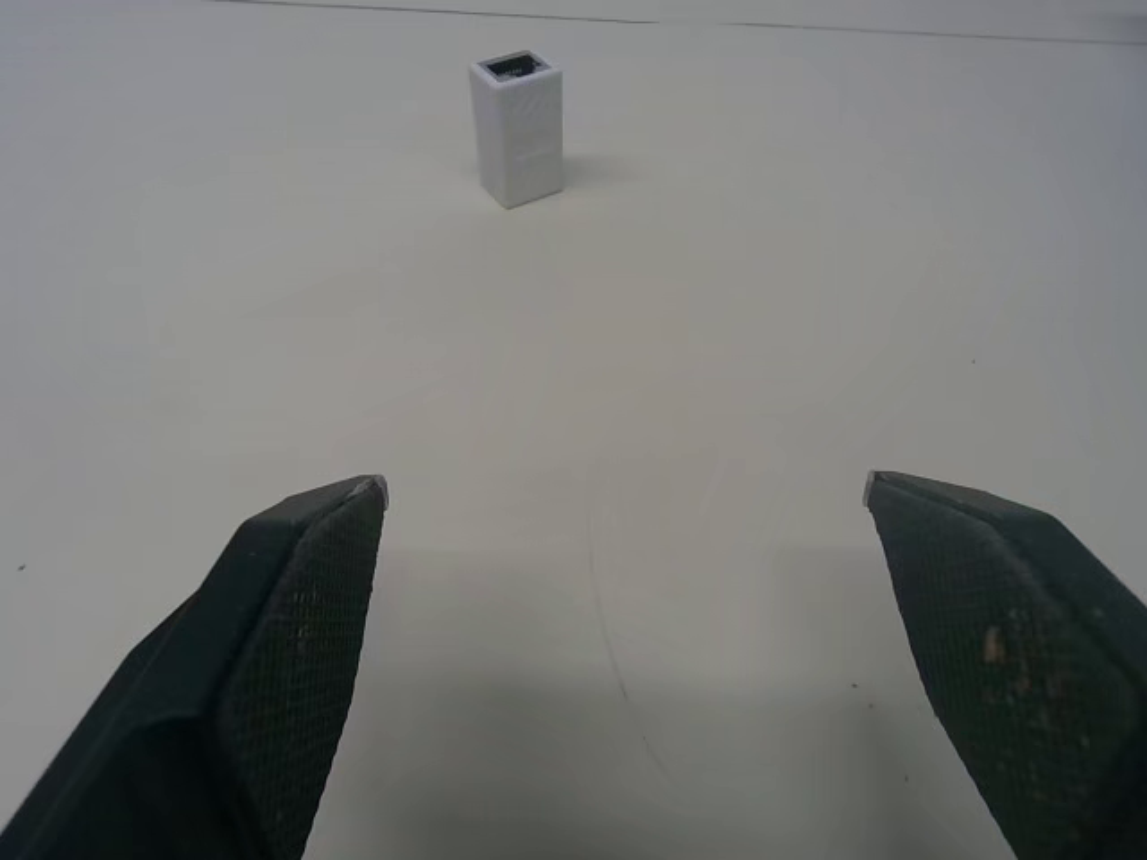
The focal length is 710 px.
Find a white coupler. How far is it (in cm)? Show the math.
Location: (518, 126)
Edge pixels: (515, 52), (518, 205)
Size in the image = sqrt((518 - 515)^2 + (205 - 52)^2) = 153 px
Real size ≈ 4.0 cm
Depth = focal length * real size / size in the image = 710 * 4.0 / 153 = 18.6 cm
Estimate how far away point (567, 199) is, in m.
0.214
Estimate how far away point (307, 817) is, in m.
0.072
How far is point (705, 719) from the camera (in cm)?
11.1
